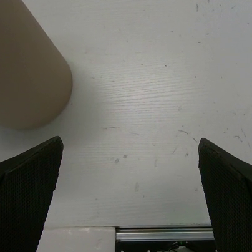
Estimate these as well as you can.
### tool tip to the base plate seen at <164, 238>, distance please
(a) 48.8 cm (b) 27.5 cm
(b)

### Given the gripper's current pointing direction, how far ahead of the fingertips is the bin seen at <3, 75>?
(a) 10.8 cm (b) 7.4 cm (c) 5.1 cm
(a)

### What is the lateral distance, with direction, from the gripper tips to the bin seen at <3, 75>?
(a) 13.5 cm left (b) 13.5 cm right
(a)

